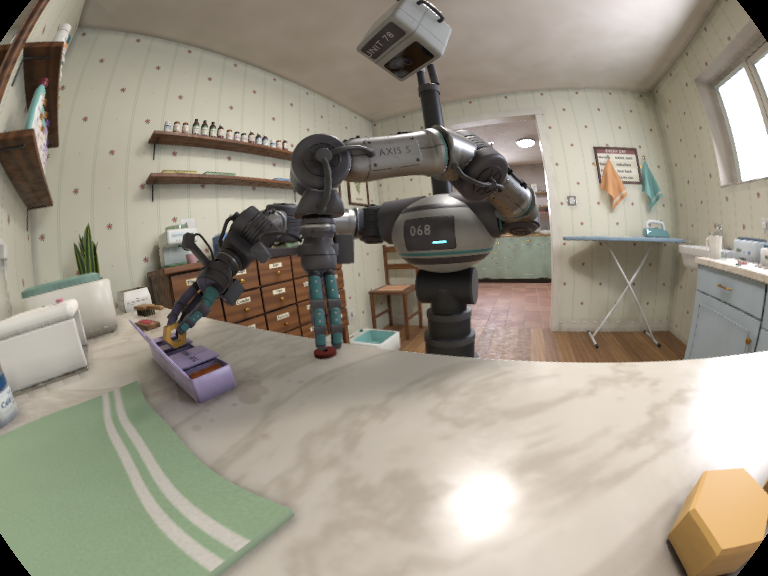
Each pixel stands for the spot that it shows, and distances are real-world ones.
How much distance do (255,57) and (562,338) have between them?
3228 mm

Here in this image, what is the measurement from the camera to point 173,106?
0.94 m

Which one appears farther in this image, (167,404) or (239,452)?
(167,404)

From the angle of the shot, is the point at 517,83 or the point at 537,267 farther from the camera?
the point at 537,267

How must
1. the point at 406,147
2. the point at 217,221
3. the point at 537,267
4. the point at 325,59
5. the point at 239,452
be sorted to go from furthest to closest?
1. the point at 537,267
2. the point at 325,59
3. the point at 217,221
4. the point at 406,147
5. the point at 239,452

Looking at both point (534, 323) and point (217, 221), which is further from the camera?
point (534, 323)

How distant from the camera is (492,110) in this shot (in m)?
2.08

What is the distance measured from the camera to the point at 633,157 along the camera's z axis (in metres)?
1.52

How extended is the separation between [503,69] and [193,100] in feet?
7.33

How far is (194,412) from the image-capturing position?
17.5 centimetres

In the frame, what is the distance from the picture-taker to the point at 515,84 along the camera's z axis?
1.79 m

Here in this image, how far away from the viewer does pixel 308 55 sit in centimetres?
135.7

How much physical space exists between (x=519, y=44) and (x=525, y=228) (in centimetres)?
185.6

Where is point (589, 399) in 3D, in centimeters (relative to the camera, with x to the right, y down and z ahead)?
(14.8, 8.0, 14.8)

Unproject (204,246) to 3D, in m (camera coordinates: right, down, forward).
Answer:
(-0.962, -0.222, 1.244)

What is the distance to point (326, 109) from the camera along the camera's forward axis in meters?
2.04

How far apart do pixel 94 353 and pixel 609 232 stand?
3.00 metres

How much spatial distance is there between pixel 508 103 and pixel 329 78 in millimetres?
1629

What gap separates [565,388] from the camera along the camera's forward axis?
0.17 metres

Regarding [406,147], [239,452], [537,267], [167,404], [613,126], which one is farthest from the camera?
[537,267]

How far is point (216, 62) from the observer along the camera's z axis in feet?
3.53

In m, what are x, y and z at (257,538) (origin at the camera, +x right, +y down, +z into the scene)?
(-0.054, 0.107, 0.074)

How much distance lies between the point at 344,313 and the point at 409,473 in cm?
169.4
